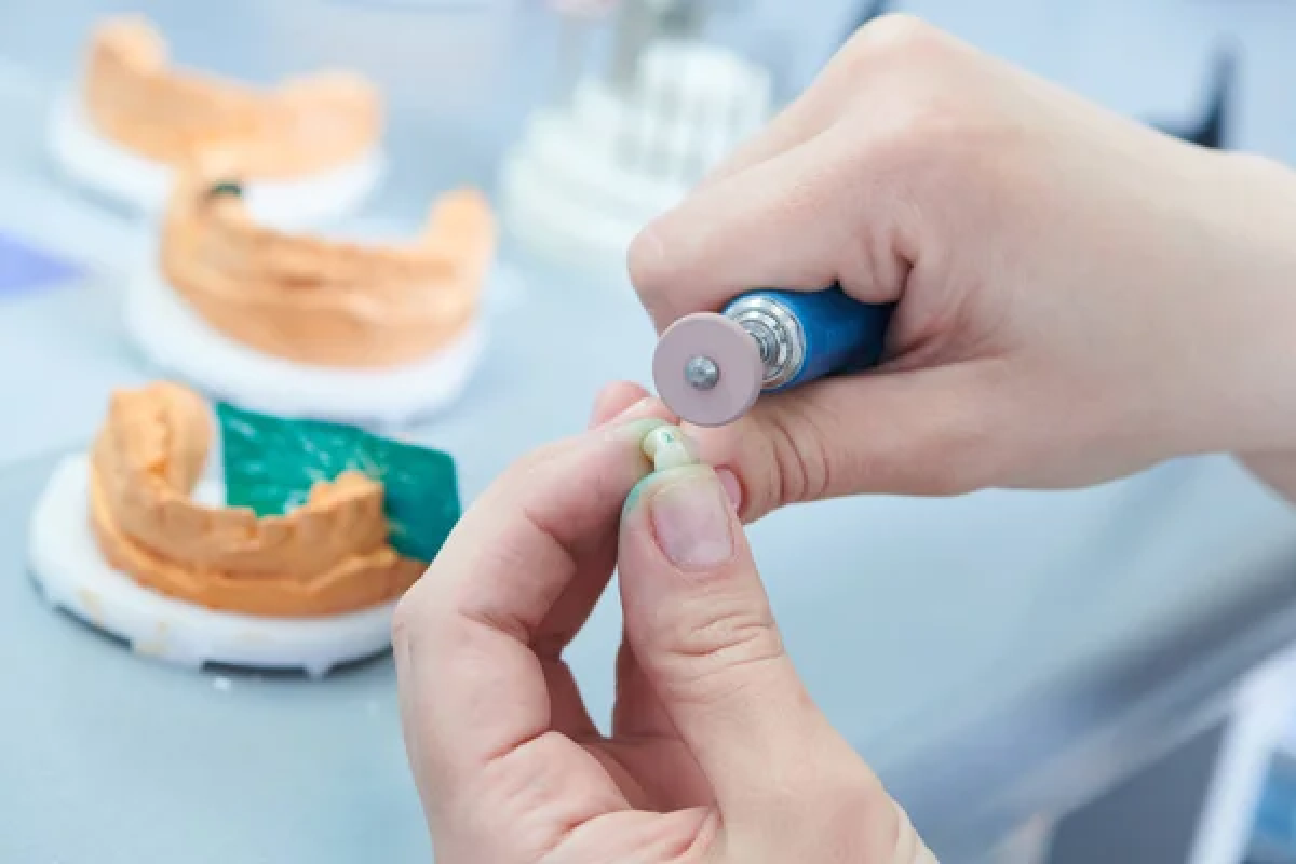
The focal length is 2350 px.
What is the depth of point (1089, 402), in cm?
46.7
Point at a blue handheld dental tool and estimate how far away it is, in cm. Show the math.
Pixel: (763, 351)
Edges: (655, 381), (891, 314)
Span in the image = sqrt((891 - 655)**2 + (381 - 314)**2) = 245 px
Actual span ~ 4.3 cm
Distance = focal length * actual span / span in the image = 2350 * 4.3 / 245 = 41.2 cm
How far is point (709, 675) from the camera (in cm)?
39.2
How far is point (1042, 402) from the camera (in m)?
0.46
